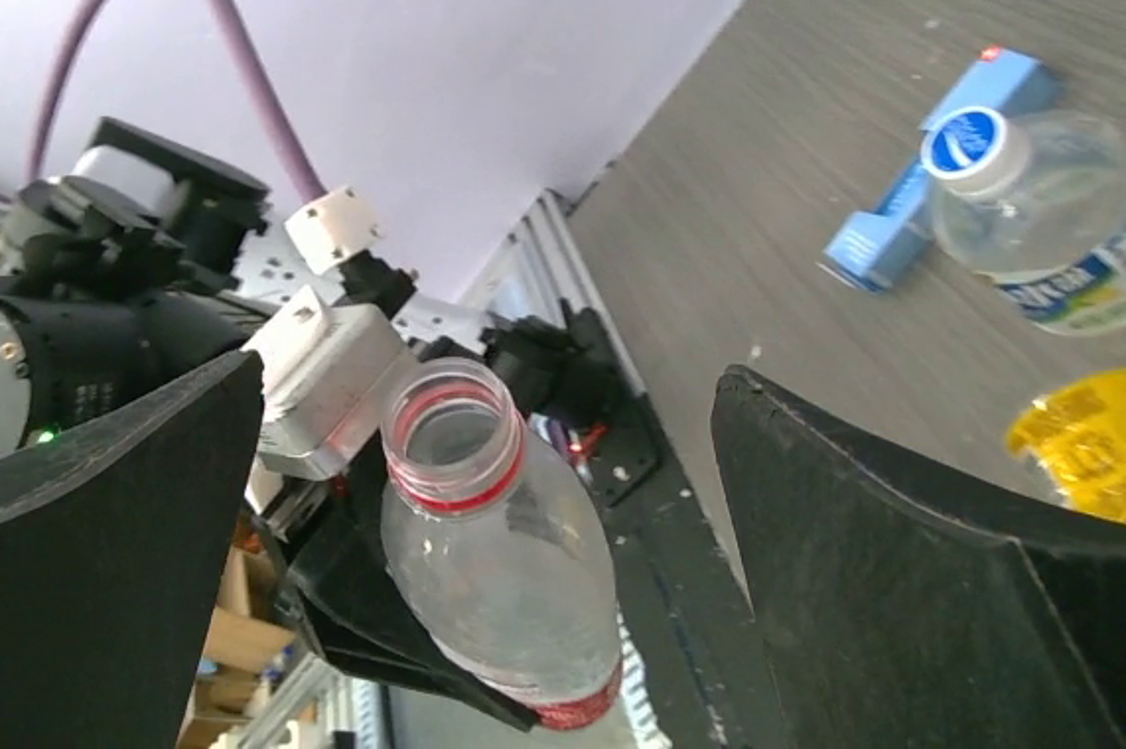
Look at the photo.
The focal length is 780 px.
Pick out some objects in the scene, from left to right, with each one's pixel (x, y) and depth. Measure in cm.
1. blue box: [874, 249]; 48.8 cm
2. yellow snack bag: [1075, 434]; 32.7 cm

